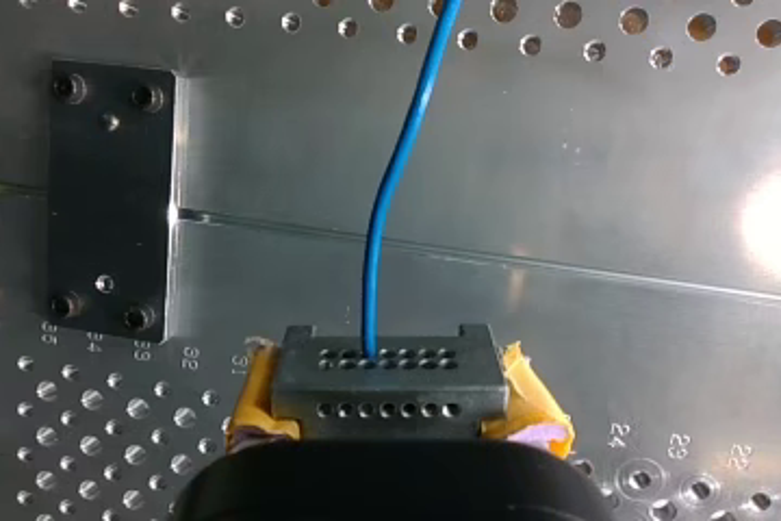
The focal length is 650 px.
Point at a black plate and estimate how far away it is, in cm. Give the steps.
Pixel: (111, 200)
Opposite edges: (102, 332), (114, 66)
Size in the image = sqrt((114 - 102)^2 + (332 - 66)^2) = 266 px
True size: about 9.9 cm
Depth = focal length * true size / size in the image = 650 * 9.9 / 266 = 24.2 cm
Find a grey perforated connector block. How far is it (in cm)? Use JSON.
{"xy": [391, 376], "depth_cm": 11.6}
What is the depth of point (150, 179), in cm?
23.7
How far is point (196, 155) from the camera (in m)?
0.237
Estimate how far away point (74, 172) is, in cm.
24.3
